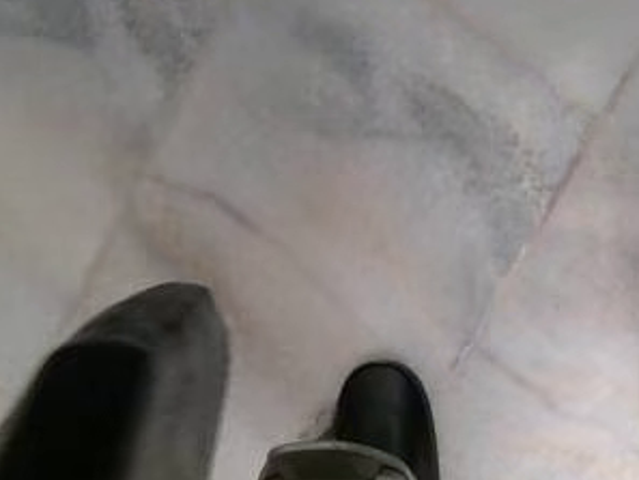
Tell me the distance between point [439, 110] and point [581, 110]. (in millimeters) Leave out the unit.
102
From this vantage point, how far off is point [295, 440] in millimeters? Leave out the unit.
634
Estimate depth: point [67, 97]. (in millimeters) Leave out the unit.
674
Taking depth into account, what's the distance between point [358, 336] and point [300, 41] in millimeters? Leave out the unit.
224
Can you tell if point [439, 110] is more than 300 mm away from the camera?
Yes
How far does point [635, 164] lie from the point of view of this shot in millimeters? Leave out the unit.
608
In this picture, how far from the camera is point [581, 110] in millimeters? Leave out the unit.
615
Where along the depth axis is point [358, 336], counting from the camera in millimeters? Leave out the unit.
633
